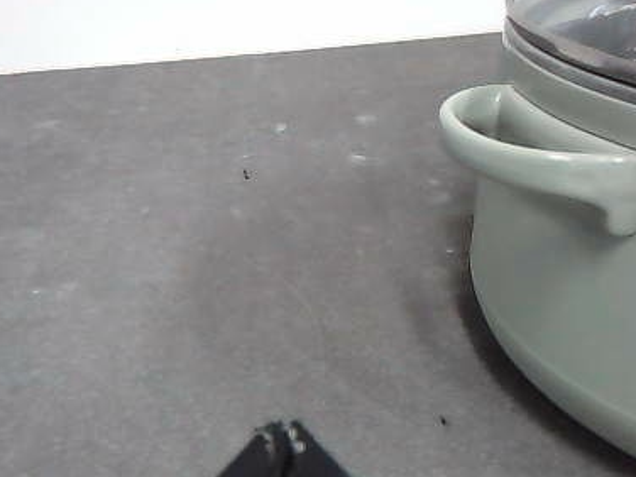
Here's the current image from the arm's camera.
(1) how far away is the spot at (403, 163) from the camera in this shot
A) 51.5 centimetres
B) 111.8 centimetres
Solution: A)
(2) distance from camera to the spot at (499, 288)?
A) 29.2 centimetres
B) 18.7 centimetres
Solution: A)
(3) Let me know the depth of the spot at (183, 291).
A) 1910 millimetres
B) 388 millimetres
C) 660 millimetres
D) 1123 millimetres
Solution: B)
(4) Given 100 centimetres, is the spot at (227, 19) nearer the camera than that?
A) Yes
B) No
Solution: A)
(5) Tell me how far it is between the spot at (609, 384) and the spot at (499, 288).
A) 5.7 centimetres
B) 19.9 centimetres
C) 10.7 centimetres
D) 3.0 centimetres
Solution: A)
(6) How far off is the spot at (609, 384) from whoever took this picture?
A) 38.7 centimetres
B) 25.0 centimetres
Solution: B)
